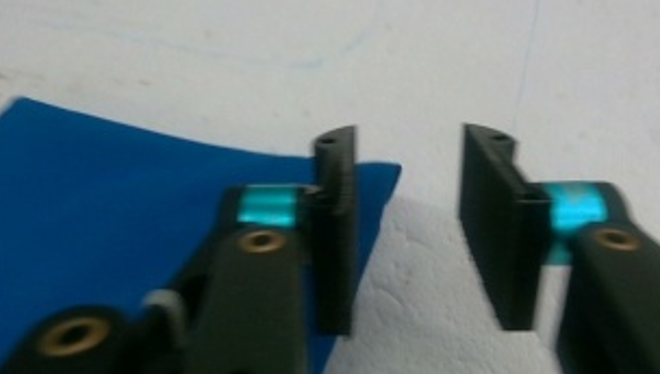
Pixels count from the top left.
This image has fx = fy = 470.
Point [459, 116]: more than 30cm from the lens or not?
no
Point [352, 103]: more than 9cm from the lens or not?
yes
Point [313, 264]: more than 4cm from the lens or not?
yes
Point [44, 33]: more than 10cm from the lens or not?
yes
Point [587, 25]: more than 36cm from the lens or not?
no
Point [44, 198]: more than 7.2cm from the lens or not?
yes
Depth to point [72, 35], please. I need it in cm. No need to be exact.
About 24cm from the camera.
